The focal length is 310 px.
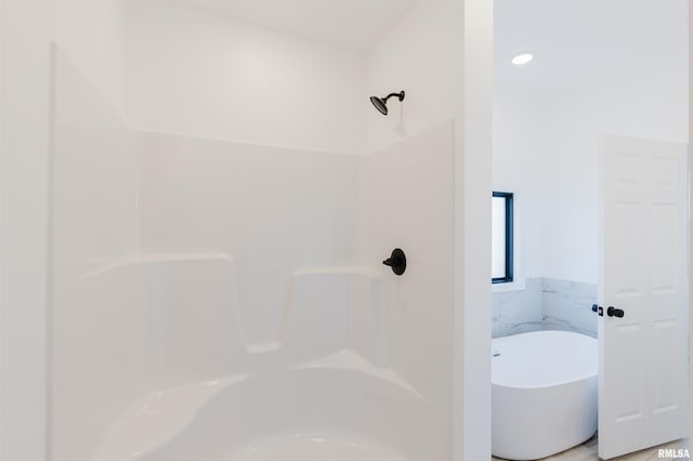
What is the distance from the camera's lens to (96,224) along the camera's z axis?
3.45 ft

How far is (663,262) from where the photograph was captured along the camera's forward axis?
82.1 inches

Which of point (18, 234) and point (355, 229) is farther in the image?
point (355, 229)

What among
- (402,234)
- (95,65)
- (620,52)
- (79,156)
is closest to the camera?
(79,156)

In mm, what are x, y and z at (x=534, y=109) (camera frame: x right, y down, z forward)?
(1895, -1218, 3125)

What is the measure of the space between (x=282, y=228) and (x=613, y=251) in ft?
6.91

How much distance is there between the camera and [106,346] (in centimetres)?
110

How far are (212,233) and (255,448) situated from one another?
114cm

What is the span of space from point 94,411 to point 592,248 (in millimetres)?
3508

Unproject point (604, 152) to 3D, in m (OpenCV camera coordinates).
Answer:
(1.66, -0.51, 1.99)

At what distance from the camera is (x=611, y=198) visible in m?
2.00

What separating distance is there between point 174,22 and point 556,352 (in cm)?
364

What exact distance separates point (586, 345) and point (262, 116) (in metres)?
3.12

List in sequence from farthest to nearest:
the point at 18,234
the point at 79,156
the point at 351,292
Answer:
the point at 351,292 > the point at 79,156 > the point at 18,234

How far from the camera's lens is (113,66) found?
128 cm

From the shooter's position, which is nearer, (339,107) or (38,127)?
(38,127)

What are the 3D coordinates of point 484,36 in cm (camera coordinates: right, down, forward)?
(56, -79, 126)

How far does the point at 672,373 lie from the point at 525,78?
8.16 feet

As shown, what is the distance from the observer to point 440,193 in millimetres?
1335

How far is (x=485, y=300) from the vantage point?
1.24m

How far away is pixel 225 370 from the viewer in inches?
64.9

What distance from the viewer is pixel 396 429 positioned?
1505 mm
